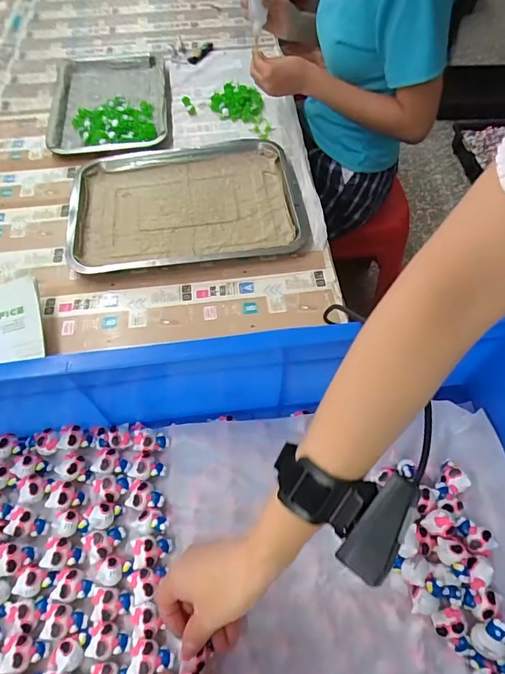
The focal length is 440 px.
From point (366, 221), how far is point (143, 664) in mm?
924

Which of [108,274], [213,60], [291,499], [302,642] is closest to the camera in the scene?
[291,499]

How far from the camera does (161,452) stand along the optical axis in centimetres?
44.8

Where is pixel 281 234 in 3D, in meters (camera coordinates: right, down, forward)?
(0.046, -0.161, 0.683)

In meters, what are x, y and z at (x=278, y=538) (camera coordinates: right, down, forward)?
(0.017, 0.137, 0.296)

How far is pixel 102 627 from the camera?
0.367 meters

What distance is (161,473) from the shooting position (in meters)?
0.430

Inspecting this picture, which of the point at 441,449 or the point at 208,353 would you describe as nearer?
the point at 208,353

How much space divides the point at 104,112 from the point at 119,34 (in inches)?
15.29

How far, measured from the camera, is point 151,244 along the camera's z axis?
2.224ft

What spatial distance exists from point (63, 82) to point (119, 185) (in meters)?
0.339

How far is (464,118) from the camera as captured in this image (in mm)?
2083

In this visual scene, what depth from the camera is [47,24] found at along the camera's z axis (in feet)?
3.665

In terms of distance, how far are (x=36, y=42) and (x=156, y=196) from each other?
652 millimetres

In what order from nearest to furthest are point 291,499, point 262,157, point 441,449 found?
point 291,499 < point 441,449 < point 262,157

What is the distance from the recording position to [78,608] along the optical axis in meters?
0.375

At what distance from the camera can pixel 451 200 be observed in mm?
1865

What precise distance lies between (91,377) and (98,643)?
8.55 inches

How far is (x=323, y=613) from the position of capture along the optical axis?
1.234 ft

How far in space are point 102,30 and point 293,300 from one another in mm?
957

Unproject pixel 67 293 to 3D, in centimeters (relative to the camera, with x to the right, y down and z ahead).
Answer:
(-26.6, -6.3, 62.7)

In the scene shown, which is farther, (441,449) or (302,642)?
(441,449)
